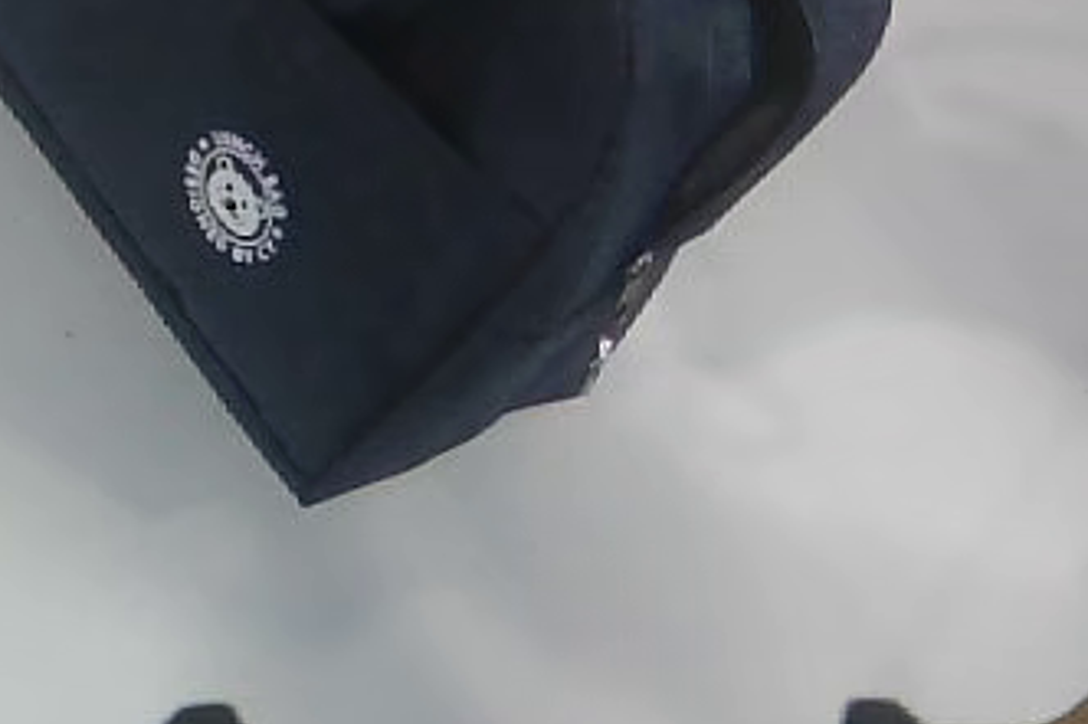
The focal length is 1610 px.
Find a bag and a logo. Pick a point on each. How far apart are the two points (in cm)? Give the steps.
Bag: pixel (385, 24), depth ~ 39.4 cm
Logo: pixel (234, 204), depth ~ 44.2 cm
Gap across the image ~ 5.9 cm
Depth gap = 44.2 - 39.4 = 4.8 cm
Straight-line distance = sqrt(gap across the image**2 + depth gap**2) = sqrt(5.9**2 + 4.8**2) = 7.6 cm
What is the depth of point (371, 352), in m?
0.437
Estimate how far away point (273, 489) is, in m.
0.477
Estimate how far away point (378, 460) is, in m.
0.464
